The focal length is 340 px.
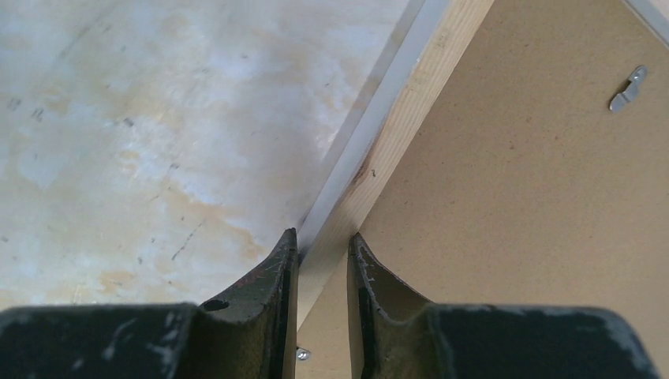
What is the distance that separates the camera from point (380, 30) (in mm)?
132

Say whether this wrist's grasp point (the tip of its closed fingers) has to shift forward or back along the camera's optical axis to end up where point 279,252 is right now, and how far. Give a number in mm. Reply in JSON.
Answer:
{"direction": "back", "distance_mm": 33}

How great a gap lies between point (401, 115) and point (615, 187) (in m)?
0.14

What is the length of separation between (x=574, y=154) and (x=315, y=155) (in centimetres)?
12.7

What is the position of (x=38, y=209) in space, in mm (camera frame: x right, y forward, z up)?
(-115, 130, -7)

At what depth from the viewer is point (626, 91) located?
0.16 metres

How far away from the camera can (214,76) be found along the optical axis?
0.413 feet

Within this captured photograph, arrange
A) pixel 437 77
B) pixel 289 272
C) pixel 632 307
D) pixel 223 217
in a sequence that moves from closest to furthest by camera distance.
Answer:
pixel 289 272, pixel 437 77, pixel 223 217, pixel 632 307

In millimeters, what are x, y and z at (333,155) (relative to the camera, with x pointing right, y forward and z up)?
(-1, 148, 16)

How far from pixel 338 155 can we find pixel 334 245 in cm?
3.9

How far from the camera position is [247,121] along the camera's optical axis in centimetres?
13.5

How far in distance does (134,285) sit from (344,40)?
0.14 m

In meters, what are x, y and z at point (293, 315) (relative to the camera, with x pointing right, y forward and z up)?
(-0.014, 0.111, -0.040)

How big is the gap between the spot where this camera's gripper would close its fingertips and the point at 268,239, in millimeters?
28

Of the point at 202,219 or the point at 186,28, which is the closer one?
the point at 186,28

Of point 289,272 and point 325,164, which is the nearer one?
point 289,272

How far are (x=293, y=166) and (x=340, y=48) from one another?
0.167 feet

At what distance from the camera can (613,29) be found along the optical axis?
145mm

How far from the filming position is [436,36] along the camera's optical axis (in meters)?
0.12

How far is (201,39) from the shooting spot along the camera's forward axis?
120 millimetres

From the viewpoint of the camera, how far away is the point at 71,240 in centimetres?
13.8

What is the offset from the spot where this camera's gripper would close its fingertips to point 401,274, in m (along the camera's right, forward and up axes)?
(0.038, 0.022, -0.021)

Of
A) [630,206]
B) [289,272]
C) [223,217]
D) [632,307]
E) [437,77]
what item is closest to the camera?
[289,272]

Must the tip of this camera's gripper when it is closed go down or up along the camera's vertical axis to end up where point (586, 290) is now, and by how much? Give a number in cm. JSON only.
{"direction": "down", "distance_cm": 4.1}

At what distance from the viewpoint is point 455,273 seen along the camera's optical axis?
0.18 m

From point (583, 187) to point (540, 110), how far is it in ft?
0.18
